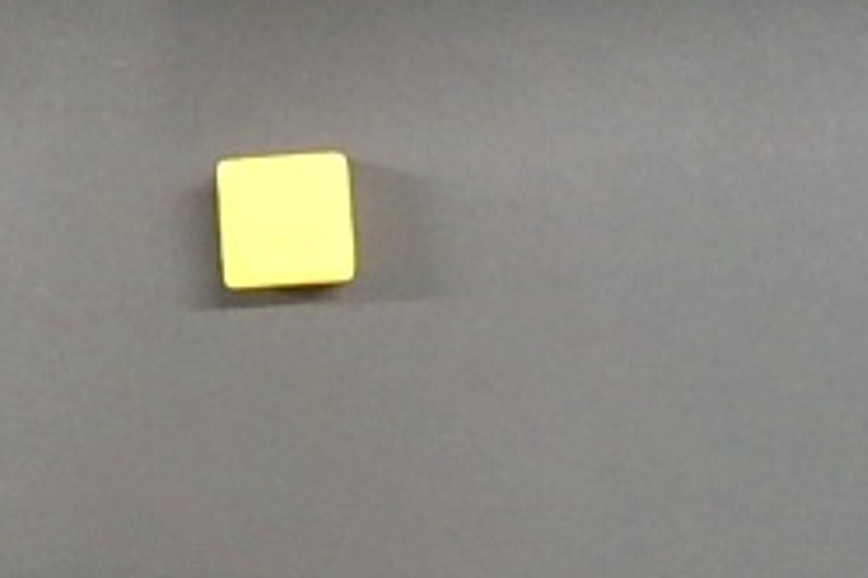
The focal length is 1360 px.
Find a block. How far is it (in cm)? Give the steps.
Pixel: (281, 201)
Edge pixels: (218, 226), (351, 216)
Size in pixels = √((351 − 218)² + (226 − 216)²) = 133 px
Real size ≈ 5.1 cm
Distance from the camera = focal length × real size ÷ size in pixels = 1360 × 5.1 ÷ 133 = 52.2 cm
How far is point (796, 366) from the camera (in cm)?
55.7
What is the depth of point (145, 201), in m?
0.57
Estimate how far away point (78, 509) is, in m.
0.58
